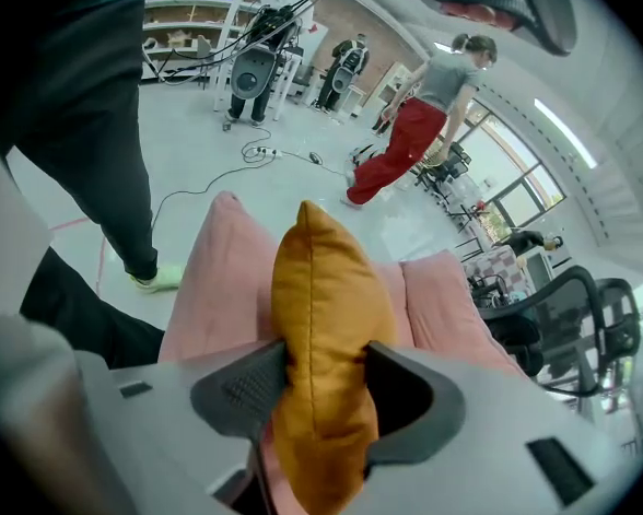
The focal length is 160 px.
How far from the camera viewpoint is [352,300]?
10.2 centimetres

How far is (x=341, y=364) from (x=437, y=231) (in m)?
2.68

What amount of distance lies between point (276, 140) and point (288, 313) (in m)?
1.72

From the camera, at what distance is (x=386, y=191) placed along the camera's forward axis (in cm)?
182.4

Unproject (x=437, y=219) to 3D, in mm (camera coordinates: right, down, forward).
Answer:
(1959, -656, 2375)

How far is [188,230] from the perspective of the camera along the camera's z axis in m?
0.69

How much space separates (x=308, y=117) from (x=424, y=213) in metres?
2.24

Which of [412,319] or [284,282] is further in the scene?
[412,319]

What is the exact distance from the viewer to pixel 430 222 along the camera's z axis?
6.888 ft

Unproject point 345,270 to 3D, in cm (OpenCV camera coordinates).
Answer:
(1.5, 0.8, 10.5)

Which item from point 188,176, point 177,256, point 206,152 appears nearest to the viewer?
point 177,256

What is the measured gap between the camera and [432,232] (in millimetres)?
1964

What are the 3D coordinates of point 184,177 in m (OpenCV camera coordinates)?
(-0.846, -0.492, 0.788)

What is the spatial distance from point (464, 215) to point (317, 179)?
342.7cm

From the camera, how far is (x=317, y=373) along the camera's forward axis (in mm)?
90

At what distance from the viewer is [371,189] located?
1195 mm

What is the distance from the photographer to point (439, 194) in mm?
3010

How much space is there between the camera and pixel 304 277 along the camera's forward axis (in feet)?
0.34

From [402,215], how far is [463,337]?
1693mm

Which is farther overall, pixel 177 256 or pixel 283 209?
pixel 283 209

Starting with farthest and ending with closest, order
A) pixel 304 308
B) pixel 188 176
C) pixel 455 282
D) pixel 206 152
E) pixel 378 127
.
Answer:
pixel 378 127 → pixel 206 152 → pixel 188 176 → pixel 455 282 → pixel 304 308

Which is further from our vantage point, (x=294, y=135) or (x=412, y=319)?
(x=294, y=135)

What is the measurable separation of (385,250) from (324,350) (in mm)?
1290
